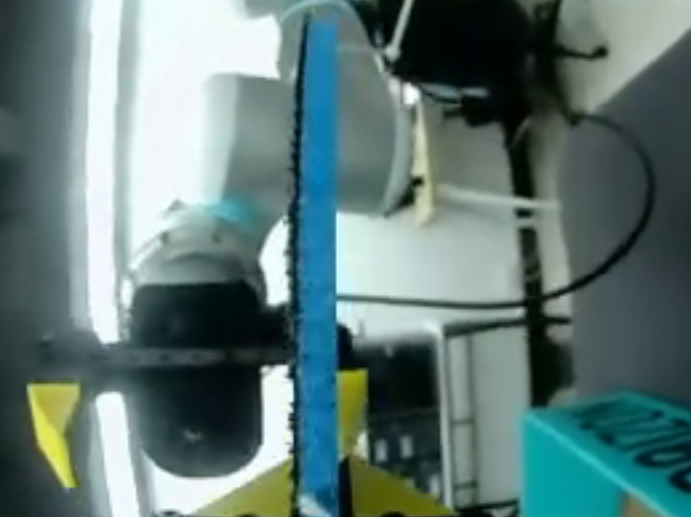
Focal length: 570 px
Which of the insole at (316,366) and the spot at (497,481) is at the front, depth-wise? insole at (316,366)
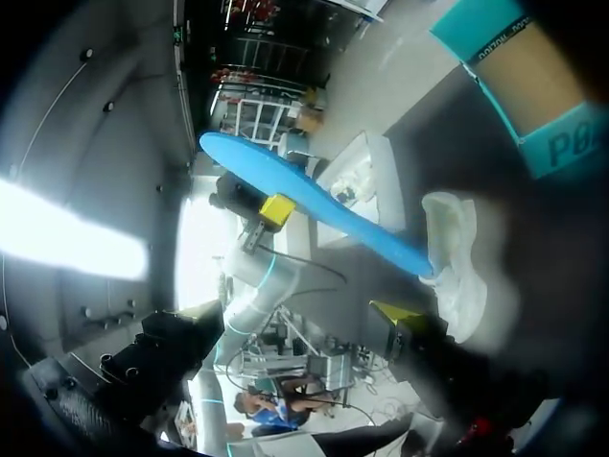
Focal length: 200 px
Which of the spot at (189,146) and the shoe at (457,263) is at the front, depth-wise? shoe at (457,263)
